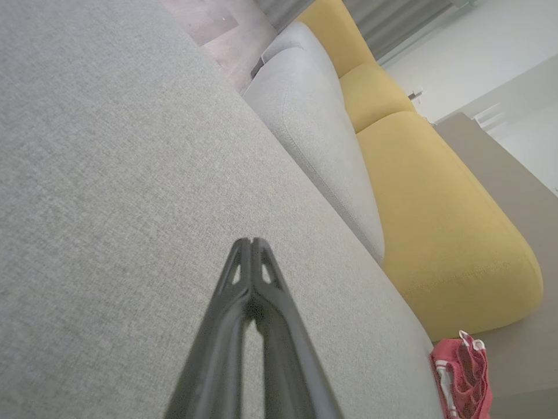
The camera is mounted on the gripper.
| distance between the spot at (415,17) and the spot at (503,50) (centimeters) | 160.8 |
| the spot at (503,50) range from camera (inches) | 79.5 |
